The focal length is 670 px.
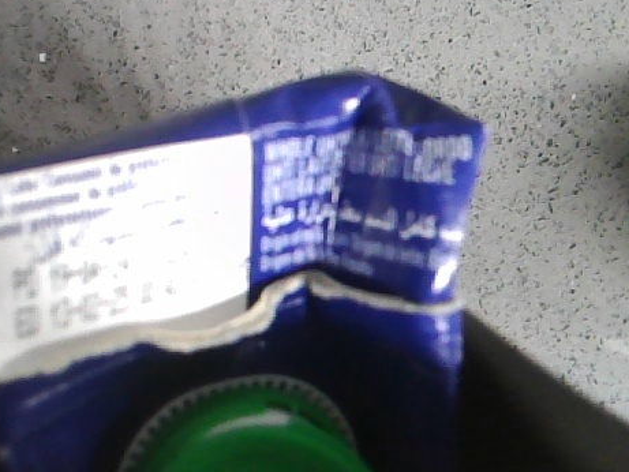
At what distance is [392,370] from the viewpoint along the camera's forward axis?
0.293 ft

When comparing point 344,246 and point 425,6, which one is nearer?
point 344,246

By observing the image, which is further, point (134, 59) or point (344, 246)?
point (134, 59)

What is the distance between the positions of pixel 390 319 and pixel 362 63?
0.225 meters

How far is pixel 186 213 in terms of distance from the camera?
0.078 metres

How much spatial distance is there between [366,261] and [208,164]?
0.080 ft

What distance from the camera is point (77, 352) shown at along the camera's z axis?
7.9 cm

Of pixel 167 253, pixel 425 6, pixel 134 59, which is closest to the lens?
pixel 167 253

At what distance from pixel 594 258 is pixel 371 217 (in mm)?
246

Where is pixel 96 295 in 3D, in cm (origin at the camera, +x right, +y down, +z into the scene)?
(-2.6, 0.7, 7.8)

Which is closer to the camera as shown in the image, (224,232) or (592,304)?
(224,232)

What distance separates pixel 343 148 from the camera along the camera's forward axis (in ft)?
0.273

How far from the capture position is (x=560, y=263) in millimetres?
300

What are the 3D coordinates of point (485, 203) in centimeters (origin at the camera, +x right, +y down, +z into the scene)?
(7.4, -1.4, 29.8)

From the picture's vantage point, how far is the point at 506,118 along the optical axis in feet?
0.988

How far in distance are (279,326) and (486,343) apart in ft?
0.100

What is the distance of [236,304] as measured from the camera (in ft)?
0.283

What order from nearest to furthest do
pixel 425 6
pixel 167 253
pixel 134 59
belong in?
pixel 167 253 → pixel 134 59 → pixel 425 6

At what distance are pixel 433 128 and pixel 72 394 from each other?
0.053m

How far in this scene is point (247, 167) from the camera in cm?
7.9

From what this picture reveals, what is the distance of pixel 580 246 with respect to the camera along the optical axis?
0.302 metres

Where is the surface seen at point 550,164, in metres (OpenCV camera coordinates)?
(0.104, -0.032, 0.302)

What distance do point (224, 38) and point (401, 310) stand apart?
0.743 ft
